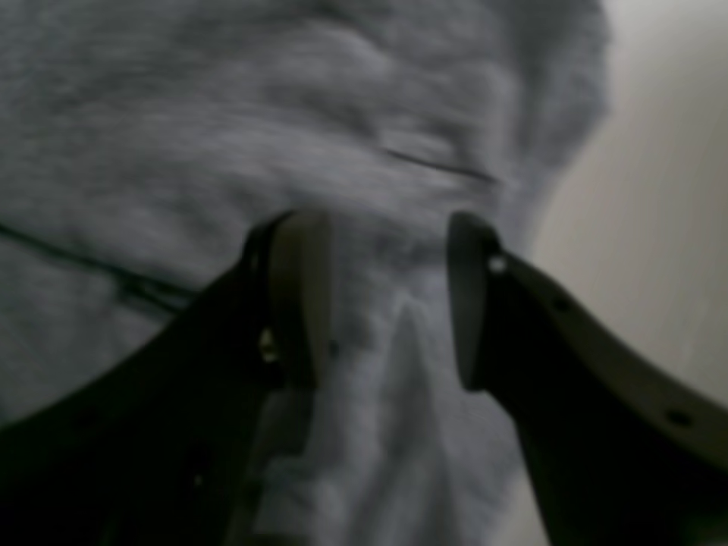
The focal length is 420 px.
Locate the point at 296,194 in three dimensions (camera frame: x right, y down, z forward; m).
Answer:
(-0.025, -0.029, 0.156)

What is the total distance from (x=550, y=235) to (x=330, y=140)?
97 mm

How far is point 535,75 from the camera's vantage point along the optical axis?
6.39 inches

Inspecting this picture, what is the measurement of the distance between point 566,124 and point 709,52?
0.070 metres

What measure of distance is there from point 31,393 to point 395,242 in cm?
12.5

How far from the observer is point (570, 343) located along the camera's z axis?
65mm

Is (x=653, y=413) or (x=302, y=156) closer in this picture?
(x=653, y=413)

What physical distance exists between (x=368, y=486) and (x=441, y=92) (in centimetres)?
15.8

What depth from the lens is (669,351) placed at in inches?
7.01

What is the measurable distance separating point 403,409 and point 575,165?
0.398 ft

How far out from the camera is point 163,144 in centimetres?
15.3

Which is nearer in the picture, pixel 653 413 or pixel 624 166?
pixel 653 413

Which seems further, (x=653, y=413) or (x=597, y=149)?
(x=597, y=149)

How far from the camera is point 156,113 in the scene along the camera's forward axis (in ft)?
0.504

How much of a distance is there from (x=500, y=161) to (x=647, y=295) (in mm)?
90

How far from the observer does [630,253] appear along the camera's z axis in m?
0.171

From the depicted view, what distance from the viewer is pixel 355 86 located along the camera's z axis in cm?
15.7

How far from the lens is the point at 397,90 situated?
159mm

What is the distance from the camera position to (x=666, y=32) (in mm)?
162

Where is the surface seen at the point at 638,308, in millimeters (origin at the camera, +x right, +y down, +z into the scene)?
(121, 16, 176)

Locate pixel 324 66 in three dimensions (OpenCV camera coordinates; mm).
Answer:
(-15, -77, 156)
